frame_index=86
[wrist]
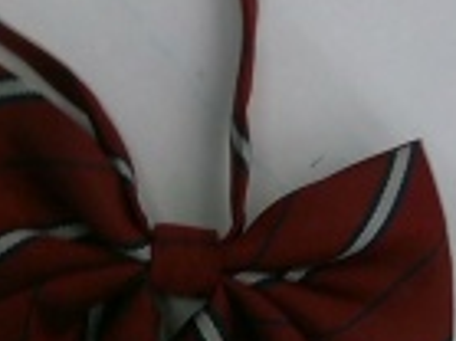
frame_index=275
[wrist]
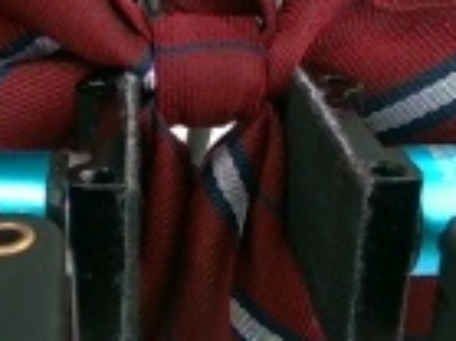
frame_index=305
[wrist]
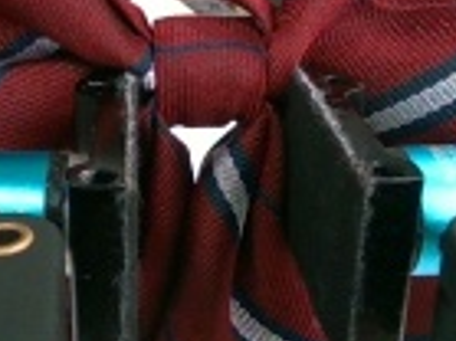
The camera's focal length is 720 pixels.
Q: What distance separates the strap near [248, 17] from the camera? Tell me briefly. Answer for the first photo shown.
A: 20.1 cm or so.
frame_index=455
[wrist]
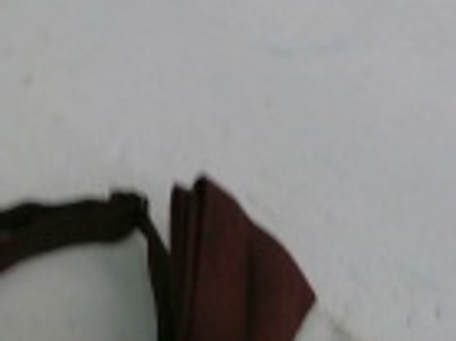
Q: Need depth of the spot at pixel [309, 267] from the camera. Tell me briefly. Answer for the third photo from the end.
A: Roughly 9.2 cm from the viewpoint.
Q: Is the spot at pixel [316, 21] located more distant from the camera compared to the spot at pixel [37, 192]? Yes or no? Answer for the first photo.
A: yes
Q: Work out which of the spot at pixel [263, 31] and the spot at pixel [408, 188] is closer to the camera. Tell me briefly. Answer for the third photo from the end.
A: the spot at pixel [408, 188]
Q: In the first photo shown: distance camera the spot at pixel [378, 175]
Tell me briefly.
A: The camera is 17.4 cm from the spot at pixel [378, 175].
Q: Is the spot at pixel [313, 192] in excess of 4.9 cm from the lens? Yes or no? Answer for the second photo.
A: yes
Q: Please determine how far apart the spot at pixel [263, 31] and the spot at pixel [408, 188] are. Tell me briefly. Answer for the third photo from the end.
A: Around 3.8 cm, point to point.
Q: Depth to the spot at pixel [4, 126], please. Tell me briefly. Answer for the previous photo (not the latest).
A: It's about 9.8 cm away.
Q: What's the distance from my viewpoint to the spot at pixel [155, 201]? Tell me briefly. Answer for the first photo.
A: Its depth is about 18.3 cm.
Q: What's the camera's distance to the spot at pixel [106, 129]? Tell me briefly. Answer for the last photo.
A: 23.5 cm, roughly.
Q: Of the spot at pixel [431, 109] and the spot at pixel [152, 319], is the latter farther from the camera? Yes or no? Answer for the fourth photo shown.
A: no
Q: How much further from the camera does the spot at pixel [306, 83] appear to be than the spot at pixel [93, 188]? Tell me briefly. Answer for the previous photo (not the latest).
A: Around 2.4 cm, I think.
